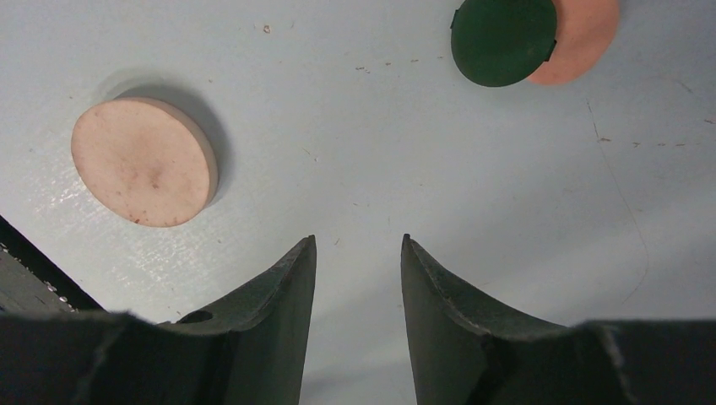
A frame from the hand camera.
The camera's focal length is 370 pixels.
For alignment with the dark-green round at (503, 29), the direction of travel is right.
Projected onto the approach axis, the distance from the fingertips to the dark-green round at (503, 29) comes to 10.4 cm.
